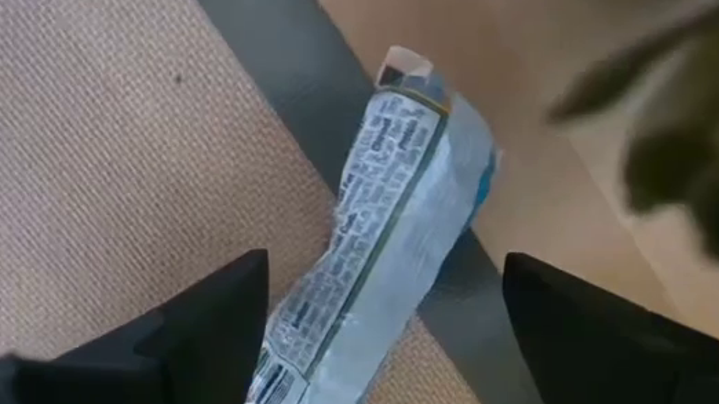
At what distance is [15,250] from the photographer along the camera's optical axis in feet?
0.40

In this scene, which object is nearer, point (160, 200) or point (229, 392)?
point (229, 392)

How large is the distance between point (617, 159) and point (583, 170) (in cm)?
1.1

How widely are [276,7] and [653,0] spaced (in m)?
0.10

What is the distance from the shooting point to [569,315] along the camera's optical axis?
82 mm

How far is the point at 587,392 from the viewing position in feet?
0.25

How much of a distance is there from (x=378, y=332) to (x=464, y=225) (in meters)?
0.03

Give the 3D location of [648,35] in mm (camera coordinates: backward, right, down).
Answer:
(-128, 81, -47)

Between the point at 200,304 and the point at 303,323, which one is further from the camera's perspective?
the point at 303,323

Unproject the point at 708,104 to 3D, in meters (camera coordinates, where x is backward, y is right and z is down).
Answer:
(-0.131, 0.101, -0.028)

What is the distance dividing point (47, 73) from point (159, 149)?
1.40 inches

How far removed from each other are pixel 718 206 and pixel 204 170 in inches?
5.92

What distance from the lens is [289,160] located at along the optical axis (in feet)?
0.41

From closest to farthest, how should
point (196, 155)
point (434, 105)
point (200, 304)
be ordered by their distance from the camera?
point (200, 304) → point (434, 105) → point (196, 155)

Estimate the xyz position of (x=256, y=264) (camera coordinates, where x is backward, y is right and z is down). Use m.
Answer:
(-0.100, -0.024, 0.014)

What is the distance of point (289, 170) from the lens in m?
0.12

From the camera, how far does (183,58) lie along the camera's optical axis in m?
0.12

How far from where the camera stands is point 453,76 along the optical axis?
12.5 centimetres

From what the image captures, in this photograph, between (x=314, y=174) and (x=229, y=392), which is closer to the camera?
(x=229, y=392)

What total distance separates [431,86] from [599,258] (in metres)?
0.07

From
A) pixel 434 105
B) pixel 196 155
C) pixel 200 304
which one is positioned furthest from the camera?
pixel 196 155

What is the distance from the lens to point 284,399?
10.7cm

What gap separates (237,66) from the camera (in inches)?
4.74
